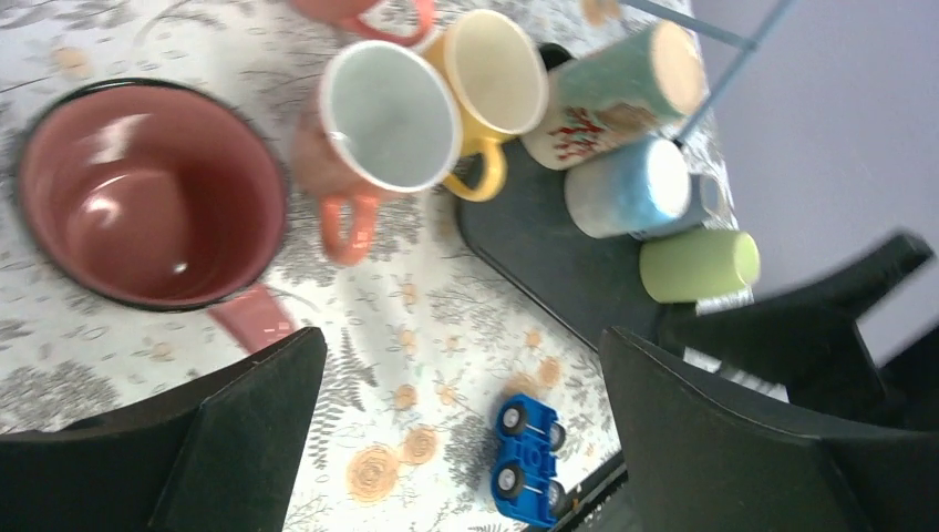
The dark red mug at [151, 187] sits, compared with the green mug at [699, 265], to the left in the photo.
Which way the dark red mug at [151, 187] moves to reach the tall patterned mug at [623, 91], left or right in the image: right.
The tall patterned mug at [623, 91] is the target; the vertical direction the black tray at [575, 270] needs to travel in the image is up.
